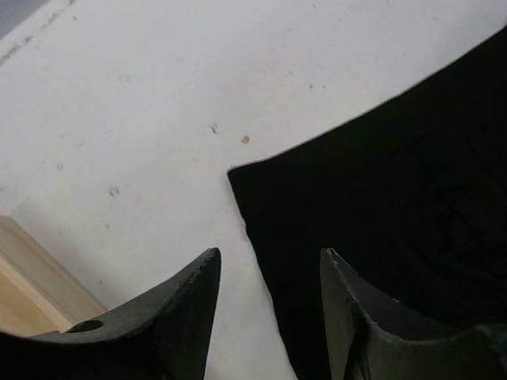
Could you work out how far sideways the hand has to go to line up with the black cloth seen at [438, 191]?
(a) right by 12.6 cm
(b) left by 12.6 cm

a

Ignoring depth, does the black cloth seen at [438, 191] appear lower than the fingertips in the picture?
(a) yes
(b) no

b

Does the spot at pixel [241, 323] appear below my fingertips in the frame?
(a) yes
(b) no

a

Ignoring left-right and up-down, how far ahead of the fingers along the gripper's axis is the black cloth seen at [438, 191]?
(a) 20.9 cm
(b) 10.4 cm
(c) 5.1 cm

b

